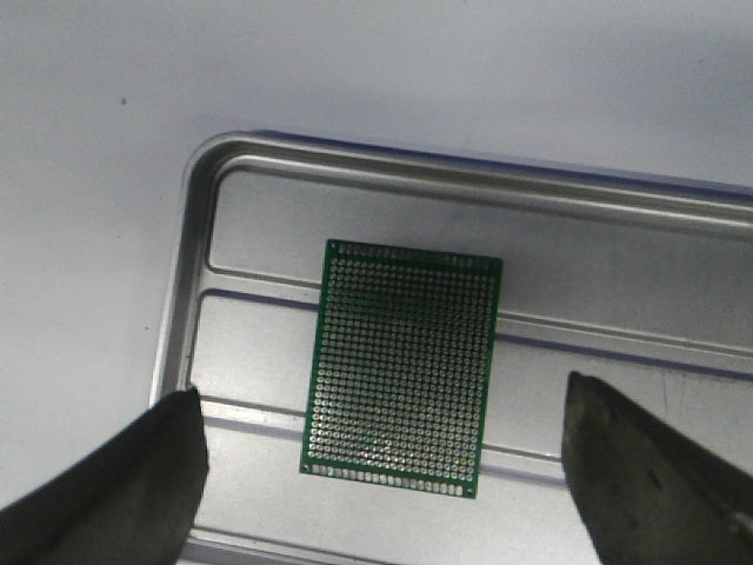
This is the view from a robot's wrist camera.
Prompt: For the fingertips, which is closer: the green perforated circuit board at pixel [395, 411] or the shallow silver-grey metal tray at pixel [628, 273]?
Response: green perforated circuit board

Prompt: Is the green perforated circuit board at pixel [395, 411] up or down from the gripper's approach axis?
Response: down

